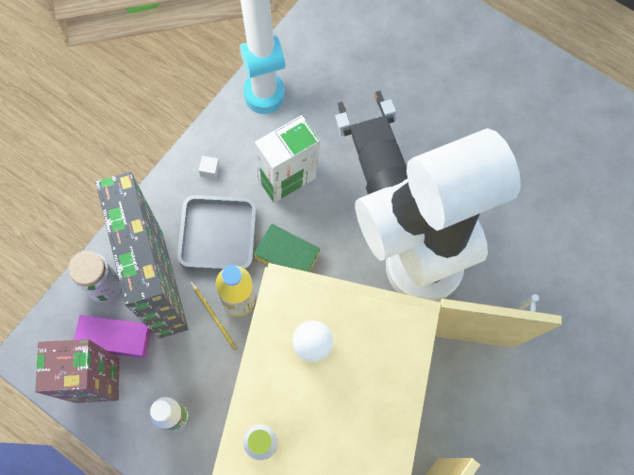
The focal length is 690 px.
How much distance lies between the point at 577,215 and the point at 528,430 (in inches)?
16.27

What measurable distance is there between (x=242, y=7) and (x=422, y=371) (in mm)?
637

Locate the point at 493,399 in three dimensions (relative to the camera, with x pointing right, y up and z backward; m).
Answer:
(0.306, -0.280, -1.210)

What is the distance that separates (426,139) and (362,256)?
0.273 metres

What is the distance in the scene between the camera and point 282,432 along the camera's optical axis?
95.8 centimetres

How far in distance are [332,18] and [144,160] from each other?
2.948 ft

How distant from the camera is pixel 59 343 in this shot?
3.276ft

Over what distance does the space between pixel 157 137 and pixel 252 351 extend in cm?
129.4

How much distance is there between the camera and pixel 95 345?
3.419 ft

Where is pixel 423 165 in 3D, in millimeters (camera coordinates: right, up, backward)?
(138, 94, -908)

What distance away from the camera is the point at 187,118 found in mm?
2150

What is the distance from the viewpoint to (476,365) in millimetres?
1227

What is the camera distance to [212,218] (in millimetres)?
1281

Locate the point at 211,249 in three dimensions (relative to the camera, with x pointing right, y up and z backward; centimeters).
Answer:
(-19.2, -2.2, -126.3)

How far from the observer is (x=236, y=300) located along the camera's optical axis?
1.108 meters

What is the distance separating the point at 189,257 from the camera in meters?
1.256

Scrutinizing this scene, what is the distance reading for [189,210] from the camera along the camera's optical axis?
50.53 inches

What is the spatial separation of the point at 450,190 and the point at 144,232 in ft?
1.396
